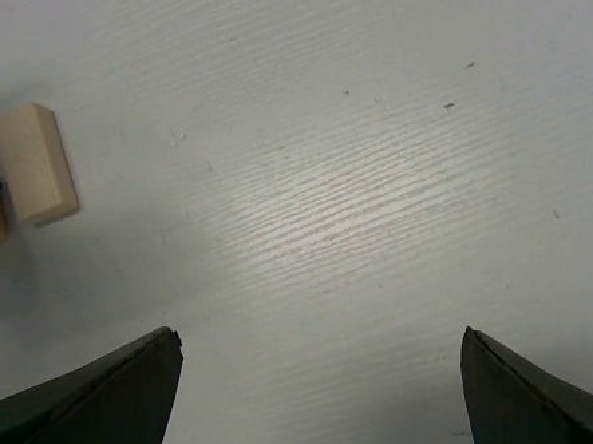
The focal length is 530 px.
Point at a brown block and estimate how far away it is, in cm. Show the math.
Location: (36, 169)
Opposite edges: (18, 107), (51, 221)
Apparent span = √((51 - 18)² + (221 - 107)²) = 119 px
Real span ≈ 6.4 cm
Depth = focal length × real span / apparent span = 530 × 6.4 / 119 = 28.5 cm
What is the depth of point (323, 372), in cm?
26.8
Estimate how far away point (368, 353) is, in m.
0.264
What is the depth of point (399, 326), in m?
0.261
